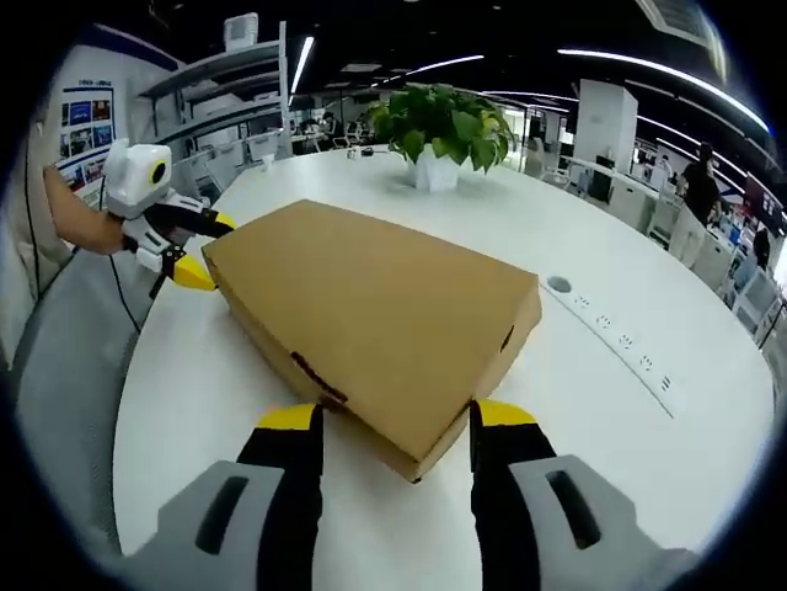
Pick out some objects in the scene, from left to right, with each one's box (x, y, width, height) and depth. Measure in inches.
metal shelf: [154, 97, 126, 47]; 62.2 in
white chair: [205, 155, 32, 38]; 39.7 in
green potted plant: [369, 85, 144, 107]; 19.7 in

